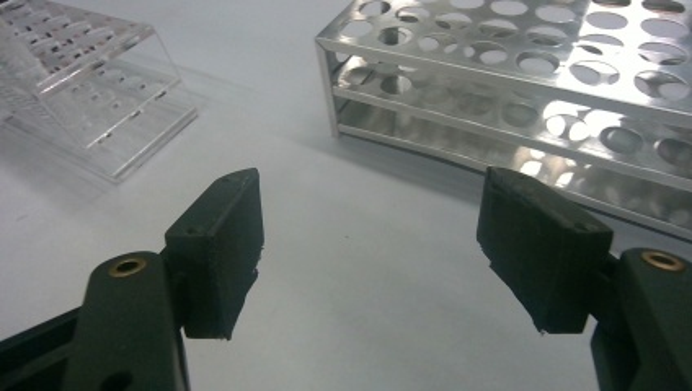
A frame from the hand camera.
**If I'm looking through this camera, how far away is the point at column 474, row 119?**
About 182 mm

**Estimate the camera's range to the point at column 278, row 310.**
About 175 mm

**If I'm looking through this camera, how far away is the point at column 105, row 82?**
About 260 mm

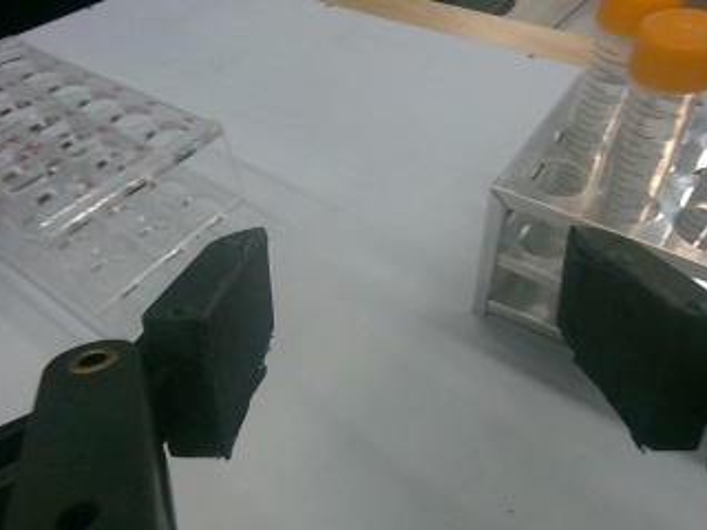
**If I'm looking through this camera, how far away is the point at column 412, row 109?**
About 324 mm

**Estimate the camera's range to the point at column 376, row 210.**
About 261 mm

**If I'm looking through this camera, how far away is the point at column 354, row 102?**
About 335 mm

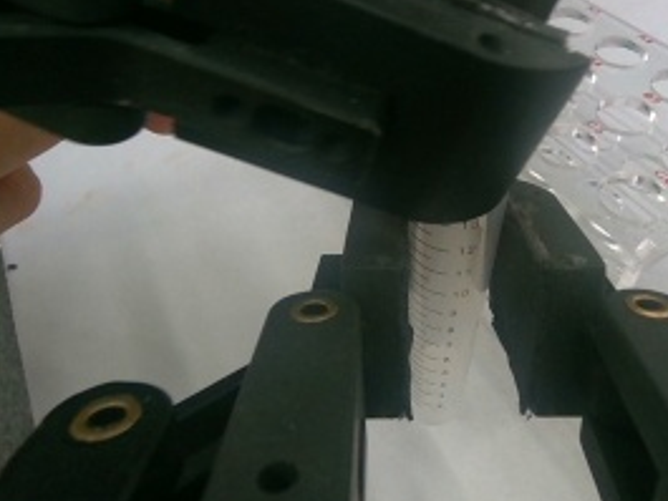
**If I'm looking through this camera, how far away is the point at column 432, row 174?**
About 67 mm

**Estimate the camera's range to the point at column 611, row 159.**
About 139 mm

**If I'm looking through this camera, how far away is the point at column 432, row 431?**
About 172 mm

